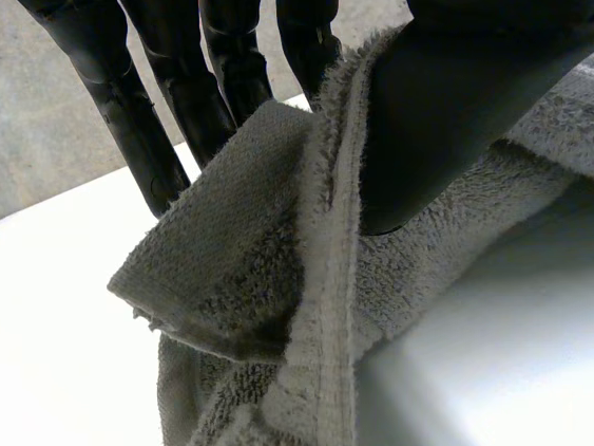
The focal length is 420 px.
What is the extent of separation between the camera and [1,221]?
2.002 feet

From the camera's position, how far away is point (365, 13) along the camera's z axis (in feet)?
2.241

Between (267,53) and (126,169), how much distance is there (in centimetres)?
29.2

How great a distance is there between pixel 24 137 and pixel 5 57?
112mm

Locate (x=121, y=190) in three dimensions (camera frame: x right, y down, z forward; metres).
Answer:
(-0.242, -0.045, 0.568)

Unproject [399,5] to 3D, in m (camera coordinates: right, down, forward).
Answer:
(0.174, -0.370, 0.695)

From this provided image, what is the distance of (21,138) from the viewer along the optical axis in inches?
23.81

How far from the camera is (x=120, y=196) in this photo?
1.815ft

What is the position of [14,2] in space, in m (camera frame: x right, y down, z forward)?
(-0.378, -0.295, 0.540)

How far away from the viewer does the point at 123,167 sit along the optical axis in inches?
25.91

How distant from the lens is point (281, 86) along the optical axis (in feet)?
2.261

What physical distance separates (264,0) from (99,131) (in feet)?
1.067

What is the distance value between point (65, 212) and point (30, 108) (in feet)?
0.568

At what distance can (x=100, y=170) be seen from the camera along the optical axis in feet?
2.148

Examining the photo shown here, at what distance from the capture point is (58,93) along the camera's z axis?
1.954 feet

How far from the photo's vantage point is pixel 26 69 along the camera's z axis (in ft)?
1.879
